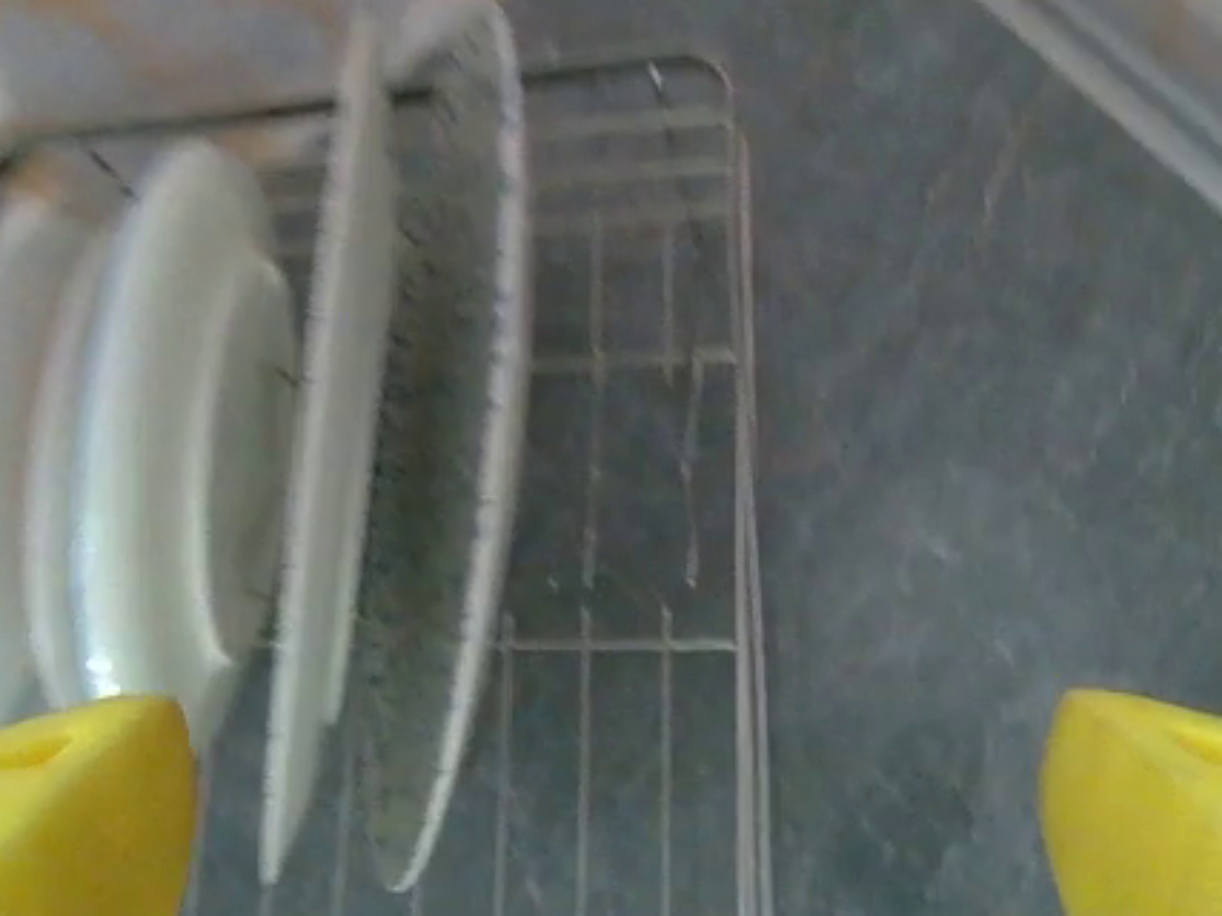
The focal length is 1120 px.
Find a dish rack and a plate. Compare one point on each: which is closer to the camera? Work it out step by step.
Dish rack: pixel (596, 885), depth ~ 40.0 cm
Plate: pixel (350, 307), depth ~ 24.4 cm
Compare the depths: 24.4 < 40.0
Closer to the camera: plate
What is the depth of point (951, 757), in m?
0.387
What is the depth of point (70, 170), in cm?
46.8
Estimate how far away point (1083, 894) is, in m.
0.086
